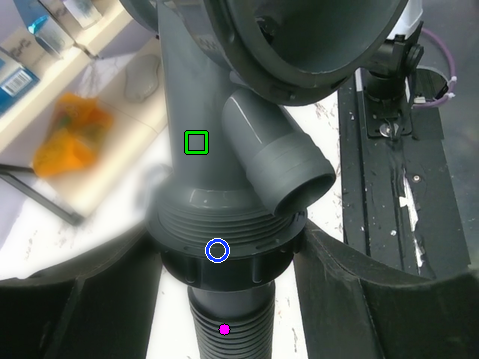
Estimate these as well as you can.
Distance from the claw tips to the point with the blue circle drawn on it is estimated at 4.8 cm.
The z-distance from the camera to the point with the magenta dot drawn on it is 13.6 cm.
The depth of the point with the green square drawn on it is 9.7 cm.
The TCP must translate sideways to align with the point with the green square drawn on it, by 0.9 cm left.
